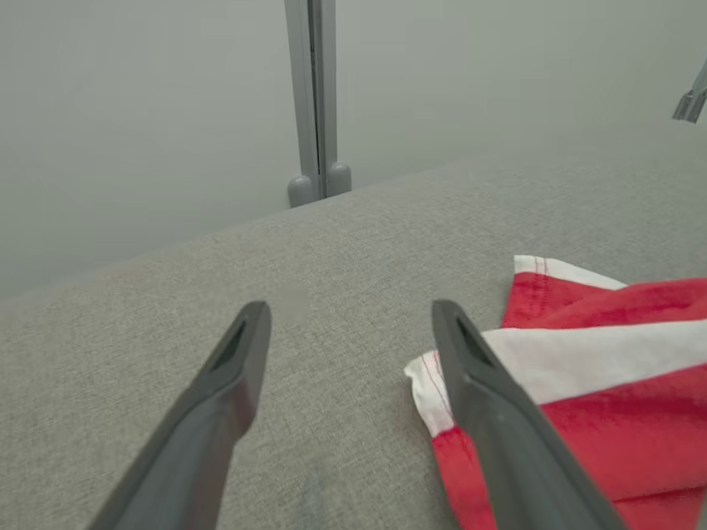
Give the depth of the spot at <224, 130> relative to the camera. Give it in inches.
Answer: Somewhere near 21.4 in.
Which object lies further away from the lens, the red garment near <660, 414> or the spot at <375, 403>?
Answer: The spot at <375, 403>, by depth.
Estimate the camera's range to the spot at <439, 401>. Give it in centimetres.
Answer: Maybe 16.6 cm.
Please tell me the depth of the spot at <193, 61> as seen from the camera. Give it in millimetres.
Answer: About 482 mm.
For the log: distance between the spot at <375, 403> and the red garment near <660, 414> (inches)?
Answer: Best guess: 4.5 in.
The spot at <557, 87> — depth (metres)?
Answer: Maybe 0.799 m.
